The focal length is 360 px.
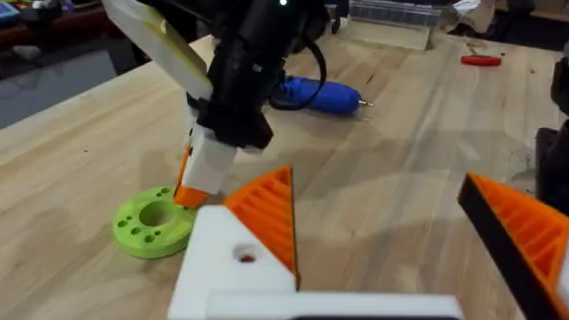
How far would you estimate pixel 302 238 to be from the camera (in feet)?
1.214

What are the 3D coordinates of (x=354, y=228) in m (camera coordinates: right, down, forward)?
(0.076, 0.074, 0.380)

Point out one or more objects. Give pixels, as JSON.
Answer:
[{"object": "ring disc", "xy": [151, 221]}]

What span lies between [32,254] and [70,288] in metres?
0.066

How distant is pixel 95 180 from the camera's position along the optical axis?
447mm

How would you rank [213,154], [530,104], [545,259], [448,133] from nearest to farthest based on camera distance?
[545,259] < [213,154] < [448,133] < [530,104]

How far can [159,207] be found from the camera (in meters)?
0.392

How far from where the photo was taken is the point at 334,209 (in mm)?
404

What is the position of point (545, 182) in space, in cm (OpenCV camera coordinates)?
(30.9, 2.7, 41.4)

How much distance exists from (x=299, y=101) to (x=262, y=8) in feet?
1.014

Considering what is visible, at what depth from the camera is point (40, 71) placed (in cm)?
139.0

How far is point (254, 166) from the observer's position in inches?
18.40

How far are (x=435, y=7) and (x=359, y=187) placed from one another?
0.520 metres

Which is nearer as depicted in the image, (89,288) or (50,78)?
(89,288)

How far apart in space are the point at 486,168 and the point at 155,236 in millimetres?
409

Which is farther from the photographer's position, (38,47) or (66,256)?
(38,47)

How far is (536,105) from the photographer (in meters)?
0.589

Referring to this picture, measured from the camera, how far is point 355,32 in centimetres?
84.2
